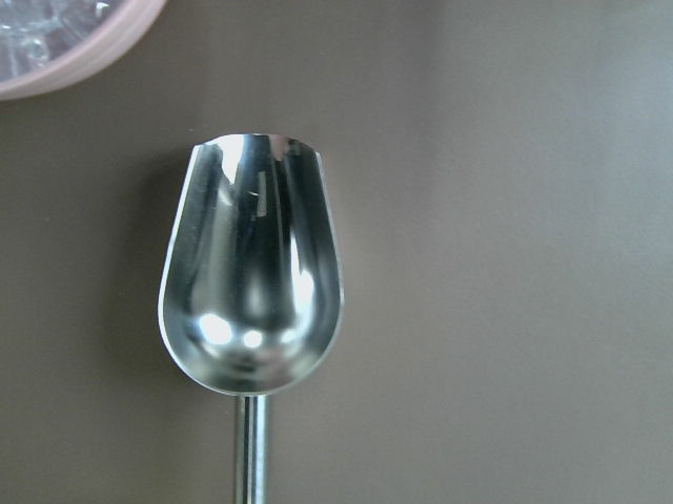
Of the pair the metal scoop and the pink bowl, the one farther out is the metal scoop.
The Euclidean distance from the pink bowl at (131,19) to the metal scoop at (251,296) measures 0.146 m.
